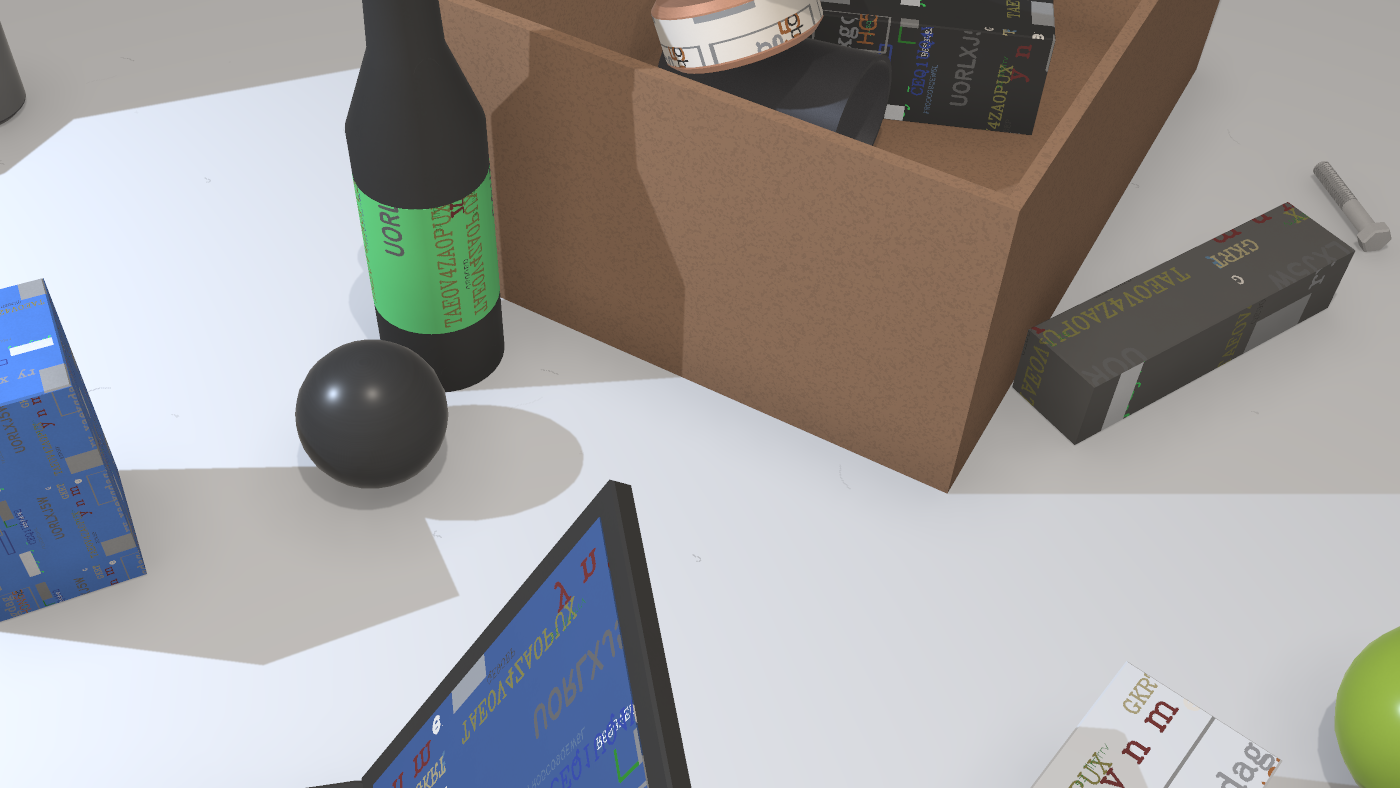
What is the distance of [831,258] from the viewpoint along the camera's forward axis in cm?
62.6

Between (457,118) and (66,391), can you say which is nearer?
(66,391)

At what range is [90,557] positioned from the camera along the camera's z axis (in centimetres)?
61.5

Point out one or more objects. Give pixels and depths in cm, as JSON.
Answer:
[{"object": "bolt", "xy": [1353, 209], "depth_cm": 82.1}, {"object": "ball", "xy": [371, 414], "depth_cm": 62.7}]

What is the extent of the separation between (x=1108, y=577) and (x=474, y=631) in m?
0.28

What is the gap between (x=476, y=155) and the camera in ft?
2.07

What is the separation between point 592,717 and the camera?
0.43 metres

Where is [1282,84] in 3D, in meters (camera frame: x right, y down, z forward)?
(0.363, -0.193, 0.920)

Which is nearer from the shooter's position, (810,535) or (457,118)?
(457,118)

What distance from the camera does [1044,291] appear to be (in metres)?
0.71

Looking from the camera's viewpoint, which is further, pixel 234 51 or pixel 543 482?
pixel 234 51

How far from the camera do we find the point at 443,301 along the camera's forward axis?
0.67 m

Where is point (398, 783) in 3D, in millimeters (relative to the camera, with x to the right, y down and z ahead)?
(-109, 140, 533)

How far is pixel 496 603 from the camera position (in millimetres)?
634

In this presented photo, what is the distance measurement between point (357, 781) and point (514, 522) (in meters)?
0.14

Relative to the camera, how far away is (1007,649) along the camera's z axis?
2.061ft

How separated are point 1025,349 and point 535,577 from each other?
31.9 centimetres

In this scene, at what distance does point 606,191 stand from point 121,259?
0.28 meters
